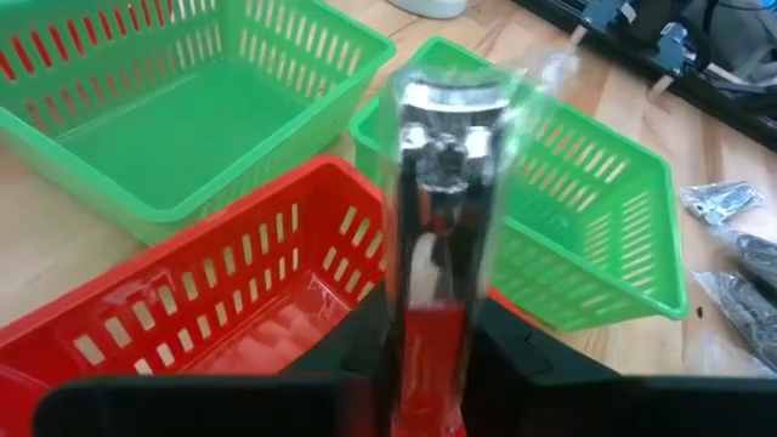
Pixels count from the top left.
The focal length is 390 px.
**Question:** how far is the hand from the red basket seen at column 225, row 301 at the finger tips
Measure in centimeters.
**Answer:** 7.4 cm

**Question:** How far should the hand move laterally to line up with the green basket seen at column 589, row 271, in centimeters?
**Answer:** right 7.2 cm

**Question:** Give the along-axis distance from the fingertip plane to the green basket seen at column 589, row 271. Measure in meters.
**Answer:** 0.050 m

